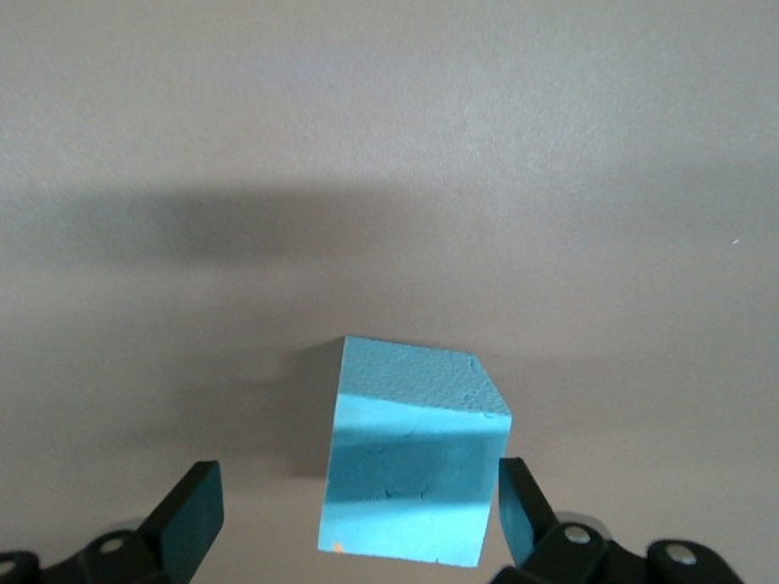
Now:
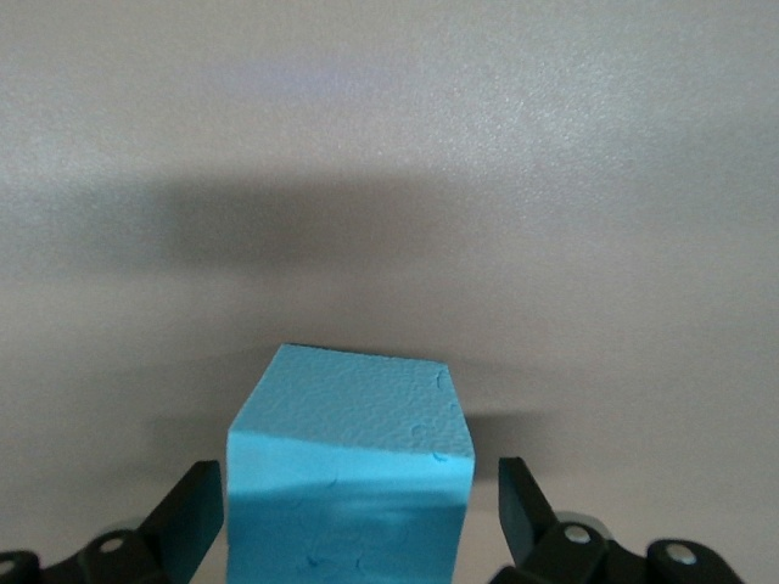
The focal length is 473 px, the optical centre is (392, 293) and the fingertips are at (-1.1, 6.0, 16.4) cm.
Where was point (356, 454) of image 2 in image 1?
[429, 412]
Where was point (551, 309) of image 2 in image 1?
[559, 306]
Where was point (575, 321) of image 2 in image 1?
[578, 317]
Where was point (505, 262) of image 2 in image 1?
[519, 265]
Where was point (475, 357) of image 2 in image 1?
[496, 347]
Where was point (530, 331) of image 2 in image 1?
[541, 325]
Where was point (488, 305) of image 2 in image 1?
[505, 303]
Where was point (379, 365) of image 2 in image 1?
[425, 354]
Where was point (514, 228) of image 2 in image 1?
[521, 233]
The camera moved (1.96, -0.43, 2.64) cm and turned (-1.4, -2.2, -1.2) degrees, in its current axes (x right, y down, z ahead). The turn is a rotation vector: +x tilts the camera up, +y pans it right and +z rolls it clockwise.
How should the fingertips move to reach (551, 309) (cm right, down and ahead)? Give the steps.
Same point in image 1: (559, 306)
Lens distortion: small
With the camera's turn undone = (559, 306) rotated by (1.4, 2.2, 1.2) degrees = (579, 298)
Parallax in x = 579 − 551 = 28 px
Pixels from centre = 579 − 392 = 187 px
Depth = (focal length × move right − pixels from centre × move ahead) / parallax = (473 × 1.96 − 187 × 2.64) / 28 = (927.08 − 493.68) / 28 = 433.4 / 28 = 15.5 cm
Right of the camera = (x − centre x) × depth / focal length = (551 − 392) × 15.5 / 473 = 5.2 cm
Down from the camera = (y − centre y) × depth / focal length = (309 − 293) × 15.5 / 473 = 0.5 cm
From the fingertips = (right, down, depth) − fingertips = (5.2, 0.5, 15.5) − (-1.1, 6.0, 16.4) = (6.3, -5.5, -0.9) cm
Between the fingers? no
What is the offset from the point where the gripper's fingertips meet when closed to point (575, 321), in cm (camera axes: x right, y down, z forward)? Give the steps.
Same point in image 1: (578, 317)
Lens distortion: small
With the camera's turn undone = (578, 317) rotated by (1.4, 2.2, 1.2) degrees = (599, 310)
Parallax in x = 599 − 575 = 24 px
Pixels from centre = 599 − 392 = 207 px
Depth = (focal length × move right − pixels from centre × move ahead) / parallax = (473 × 1.96 − 207 × 2.64) / 24 = (927.08 − 546.48) / 24 = 380.6 / 24 = 15.9 cm
Right of the camera = (x − centre x) × depth / focal length = (575 − 392) × 15.9 / 473 = 6.2 cm
Down from the camera = (y − centre y) × depth / focal length = (321 − 293) × 15.9 / 473 = 0.9 cm
From the fingertips = (right, down, depth) − fingertips = (6.2, 0.9, 15.9) − (-1.1, 6.0, 16.4) = (7.3, -5.1, -0.5) cm
Between the fingers? no
